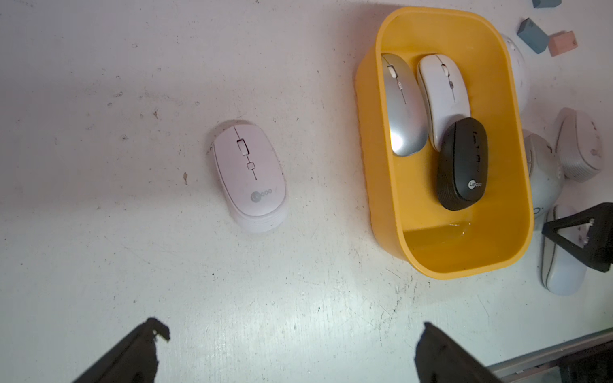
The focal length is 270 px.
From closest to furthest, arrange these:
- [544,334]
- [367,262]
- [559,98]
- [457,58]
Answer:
[367,262] < [457,58] < [544,334] < [559,98]

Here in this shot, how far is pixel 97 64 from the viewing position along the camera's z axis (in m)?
0.233

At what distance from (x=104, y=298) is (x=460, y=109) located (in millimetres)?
405

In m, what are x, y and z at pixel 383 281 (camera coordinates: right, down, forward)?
(0.083, 0.093, 0.310)

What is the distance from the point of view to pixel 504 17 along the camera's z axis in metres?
0.400

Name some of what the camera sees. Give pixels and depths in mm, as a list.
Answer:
- slim white mouse (443,95): 318 mm
- yellow storage box (460,247): 320 mm
- black mouse (462,163): 308 mm
- silver mouse (403,109): 298 mm
- pale pink mouse (250,176): 243 mm

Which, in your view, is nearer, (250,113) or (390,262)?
(250,113)

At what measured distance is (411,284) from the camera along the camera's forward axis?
0.321 meters

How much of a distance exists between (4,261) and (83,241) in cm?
5.7

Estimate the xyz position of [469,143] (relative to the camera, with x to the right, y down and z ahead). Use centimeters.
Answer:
(17.6, -4.9, 31.0)

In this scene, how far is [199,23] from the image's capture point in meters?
0.266

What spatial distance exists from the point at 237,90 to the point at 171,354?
24.3 centimetres

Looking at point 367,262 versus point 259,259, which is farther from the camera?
point 367,262

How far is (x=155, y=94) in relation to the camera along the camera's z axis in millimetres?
248

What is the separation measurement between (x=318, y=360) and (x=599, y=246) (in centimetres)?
31.8

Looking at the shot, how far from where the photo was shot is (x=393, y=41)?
0.308 m

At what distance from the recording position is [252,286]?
0.868ft

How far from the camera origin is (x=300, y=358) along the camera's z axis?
274mm
